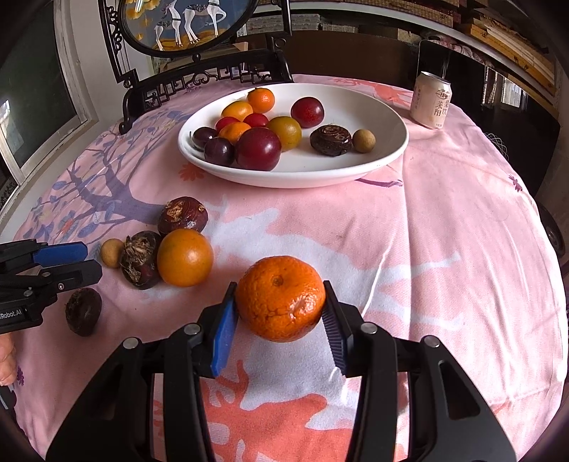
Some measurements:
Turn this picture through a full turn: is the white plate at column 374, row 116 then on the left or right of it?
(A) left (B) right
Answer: B
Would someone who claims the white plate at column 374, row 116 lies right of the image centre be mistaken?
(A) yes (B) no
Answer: B
